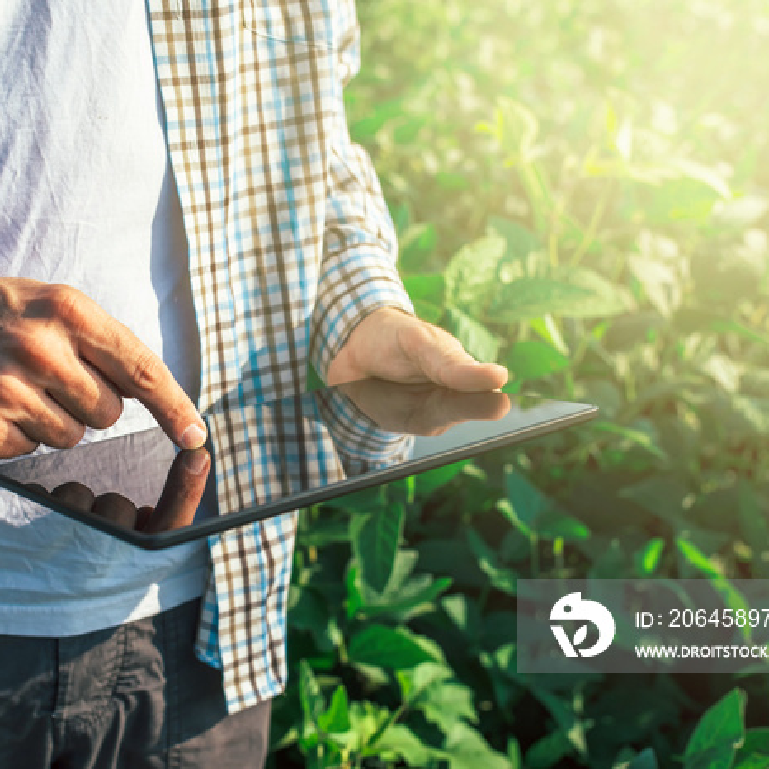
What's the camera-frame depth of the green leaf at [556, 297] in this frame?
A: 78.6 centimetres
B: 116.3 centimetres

A

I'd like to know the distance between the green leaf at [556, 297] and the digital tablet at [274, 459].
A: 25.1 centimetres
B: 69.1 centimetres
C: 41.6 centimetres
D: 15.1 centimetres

A

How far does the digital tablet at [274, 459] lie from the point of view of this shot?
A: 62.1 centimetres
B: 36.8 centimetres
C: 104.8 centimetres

A

